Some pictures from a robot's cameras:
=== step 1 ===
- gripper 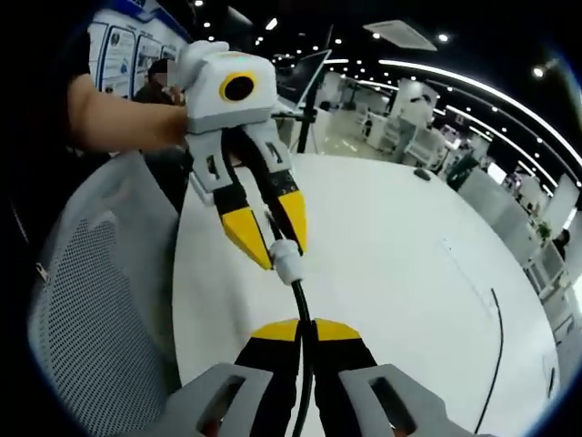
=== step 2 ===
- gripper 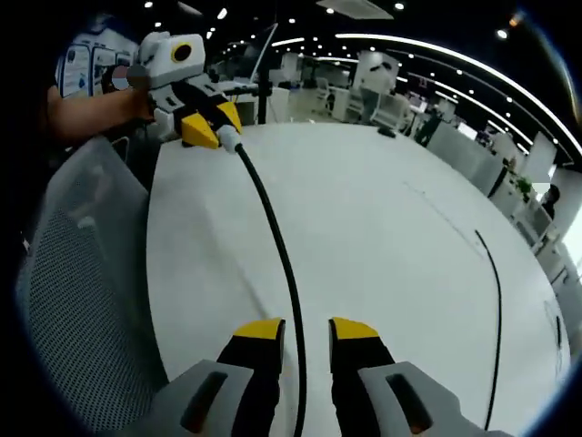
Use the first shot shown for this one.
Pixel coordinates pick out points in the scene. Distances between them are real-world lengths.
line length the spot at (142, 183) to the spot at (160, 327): 8.7 in.
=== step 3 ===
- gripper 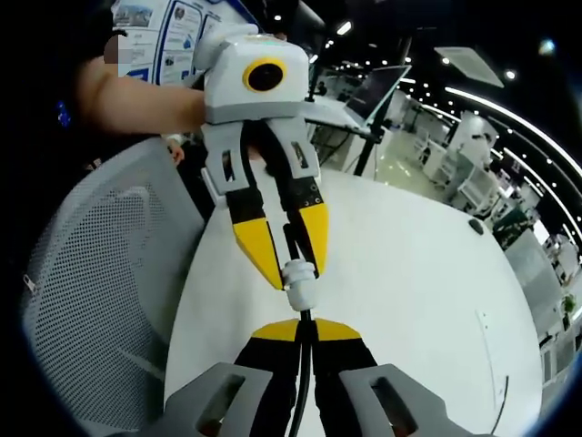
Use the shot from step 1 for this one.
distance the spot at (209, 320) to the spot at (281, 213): 6.5 in.
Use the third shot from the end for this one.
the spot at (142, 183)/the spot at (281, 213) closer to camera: The spot at (281, 213).
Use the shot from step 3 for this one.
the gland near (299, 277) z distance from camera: 4.5 in.
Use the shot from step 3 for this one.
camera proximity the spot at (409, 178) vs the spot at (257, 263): The spot at (257, 263).
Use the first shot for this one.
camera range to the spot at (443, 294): 10.9 in.
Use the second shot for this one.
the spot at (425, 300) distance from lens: 8.2 in.
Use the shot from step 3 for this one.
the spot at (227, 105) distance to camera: 4.2 in.
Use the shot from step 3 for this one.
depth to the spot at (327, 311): 9.3 in.
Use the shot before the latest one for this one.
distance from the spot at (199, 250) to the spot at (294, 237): 5.1 in.
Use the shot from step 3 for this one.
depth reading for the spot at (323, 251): 5.0 in.
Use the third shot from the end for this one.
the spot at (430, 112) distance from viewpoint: 92.6 in.
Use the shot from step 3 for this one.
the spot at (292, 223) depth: 5.5 in.
